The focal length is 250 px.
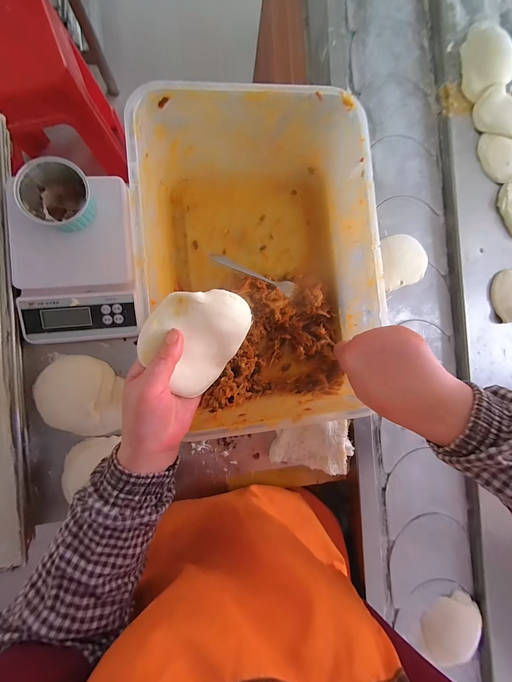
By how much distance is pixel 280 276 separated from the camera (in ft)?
1.330

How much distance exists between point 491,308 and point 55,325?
647 millimetres

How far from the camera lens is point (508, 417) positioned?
0.624 feet

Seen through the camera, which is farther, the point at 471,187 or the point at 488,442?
the point at 471,187

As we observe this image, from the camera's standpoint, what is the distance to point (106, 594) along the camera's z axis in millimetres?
219

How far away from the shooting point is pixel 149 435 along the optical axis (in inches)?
8.25

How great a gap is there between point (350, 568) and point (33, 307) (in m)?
0.598

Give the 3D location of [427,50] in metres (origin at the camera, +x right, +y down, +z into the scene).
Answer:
(0.290, -0.493, 0.429)

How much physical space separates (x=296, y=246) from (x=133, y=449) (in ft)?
1.179

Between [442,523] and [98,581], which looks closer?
[98,581]

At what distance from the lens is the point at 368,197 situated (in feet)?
0.974

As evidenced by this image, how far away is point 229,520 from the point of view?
287mm

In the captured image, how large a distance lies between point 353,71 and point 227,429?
578 millimetres

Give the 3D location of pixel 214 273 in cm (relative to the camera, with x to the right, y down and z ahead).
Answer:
(-6.6, -10.5, 39.8)

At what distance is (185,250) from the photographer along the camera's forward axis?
1.281 ft

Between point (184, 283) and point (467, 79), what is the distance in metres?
0.563

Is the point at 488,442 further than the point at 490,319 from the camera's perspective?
No

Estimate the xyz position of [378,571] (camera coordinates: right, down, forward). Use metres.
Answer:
(0.183, 0.343, 0.377)

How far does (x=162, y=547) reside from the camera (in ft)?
1.003

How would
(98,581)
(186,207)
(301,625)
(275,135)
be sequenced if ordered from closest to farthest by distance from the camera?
(301,625) → (98,581) → (275,135) → (186,207)

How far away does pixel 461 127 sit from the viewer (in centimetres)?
40.9

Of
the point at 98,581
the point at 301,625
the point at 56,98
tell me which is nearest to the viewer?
the point at 301,625

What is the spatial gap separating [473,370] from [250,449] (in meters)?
0.368
